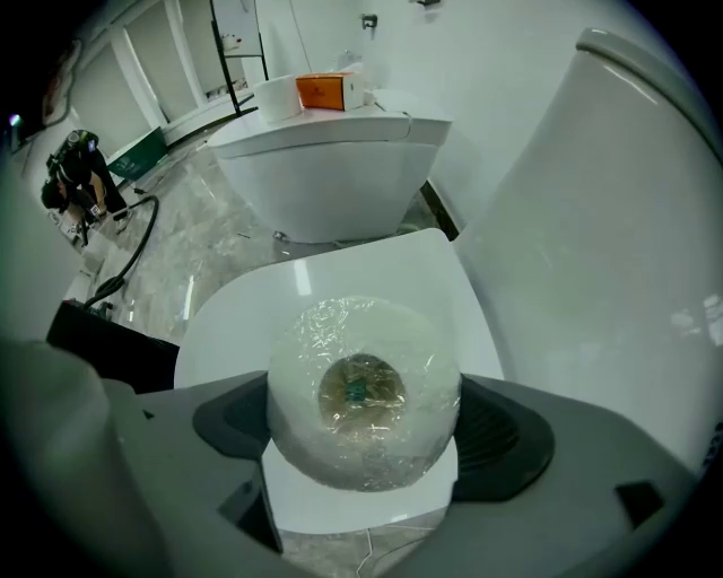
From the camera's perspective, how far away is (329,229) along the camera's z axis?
25.14 inches

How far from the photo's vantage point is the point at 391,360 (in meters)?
0.07

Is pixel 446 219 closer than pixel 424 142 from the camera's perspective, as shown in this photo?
No

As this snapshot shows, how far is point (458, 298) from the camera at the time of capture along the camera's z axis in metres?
0.19

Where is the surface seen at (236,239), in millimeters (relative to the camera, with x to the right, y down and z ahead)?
(-614, -240, 714)

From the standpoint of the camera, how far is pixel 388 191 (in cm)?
49.4

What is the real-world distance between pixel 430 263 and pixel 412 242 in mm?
39

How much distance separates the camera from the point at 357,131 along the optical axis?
0.31 m

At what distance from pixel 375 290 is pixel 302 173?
0.41 metres

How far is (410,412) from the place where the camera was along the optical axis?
0.06 meters

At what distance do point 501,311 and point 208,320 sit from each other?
38.1 centimetres

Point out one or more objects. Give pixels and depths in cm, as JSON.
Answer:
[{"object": "wrapped toilet paper roll", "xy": [364, 390], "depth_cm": 6.8}, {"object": "closed toilet lid", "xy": [339, 277], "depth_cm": 20.5}]

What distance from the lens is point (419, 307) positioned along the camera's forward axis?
0.622 feet

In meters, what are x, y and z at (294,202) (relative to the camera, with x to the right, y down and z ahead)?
(-0.212, -0.271, 0.485)

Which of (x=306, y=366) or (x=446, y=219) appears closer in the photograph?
(x=306, y=366)

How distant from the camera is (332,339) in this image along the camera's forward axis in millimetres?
70

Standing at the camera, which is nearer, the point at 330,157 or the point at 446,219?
the point at 330,157

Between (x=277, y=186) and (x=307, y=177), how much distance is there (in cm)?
9.5
